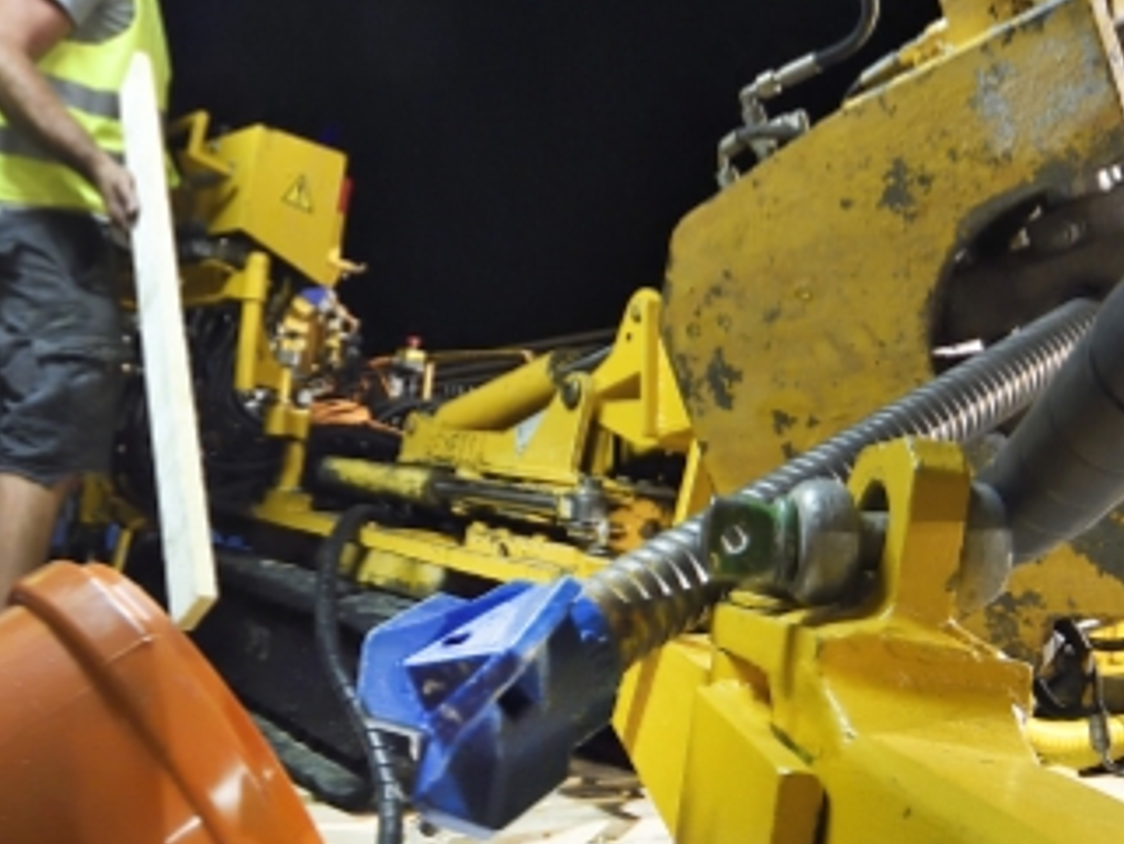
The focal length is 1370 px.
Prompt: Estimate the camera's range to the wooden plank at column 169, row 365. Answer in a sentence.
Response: I'd estimate 7.2ft.

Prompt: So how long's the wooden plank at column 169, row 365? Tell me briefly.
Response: Approximately 2.9ft.

